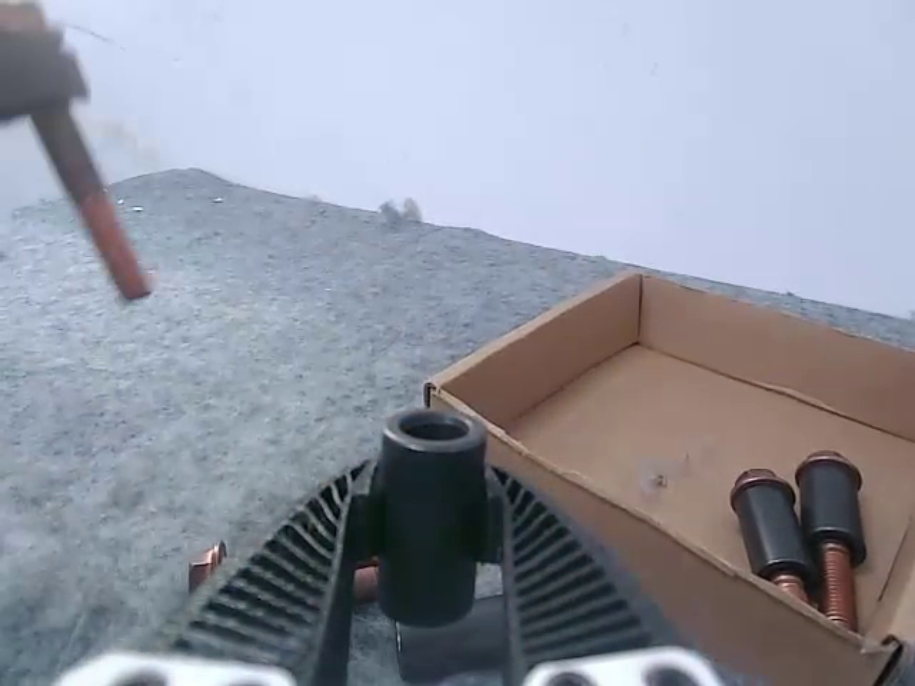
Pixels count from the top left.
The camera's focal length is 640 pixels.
### How far away does the sleeve at (429, 528) sit from the point where this was shot, in m?
0.110 m.

### Am I right that the sleeve at (429, 528) is wider than 0.0079 m? (yes/no)
Yes.

### What is the true length of the sleeve at (429, 528), not its size in pixels, in m?
0.038 m.

